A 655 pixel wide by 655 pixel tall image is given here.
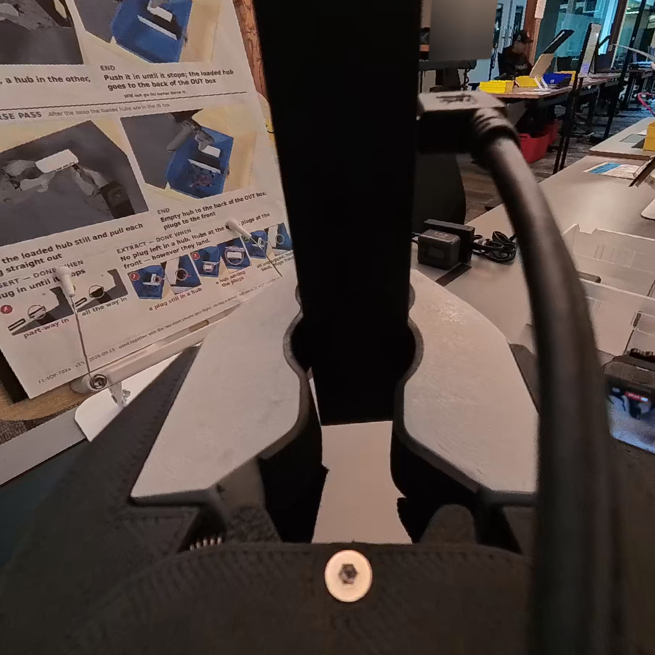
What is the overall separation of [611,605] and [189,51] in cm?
45.6

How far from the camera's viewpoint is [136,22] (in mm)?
334

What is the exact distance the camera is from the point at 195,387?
0.086 m

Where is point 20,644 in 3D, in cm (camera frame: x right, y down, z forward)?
(-3.6, 3.7, 5.4)

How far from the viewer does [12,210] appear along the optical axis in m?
0.307

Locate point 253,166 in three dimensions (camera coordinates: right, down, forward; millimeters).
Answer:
(-75, -174, 418)

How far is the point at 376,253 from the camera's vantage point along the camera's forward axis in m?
0.077

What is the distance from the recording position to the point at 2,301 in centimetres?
31.0

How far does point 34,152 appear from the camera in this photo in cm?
30.9

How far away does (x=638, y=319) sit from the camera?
46.5 centimetres

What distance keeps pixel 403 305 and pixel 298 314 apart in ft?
0.098

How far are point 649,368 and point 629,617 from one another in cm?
25.2

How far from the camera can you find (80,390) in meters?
0.340

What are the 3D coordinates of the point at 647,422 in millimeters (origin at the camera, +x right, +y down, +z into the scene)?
(177, 51, 206)

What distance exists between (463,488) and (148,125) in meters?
0.397

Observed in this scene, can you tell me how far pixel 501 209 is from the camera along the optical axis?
107.8 centimetres
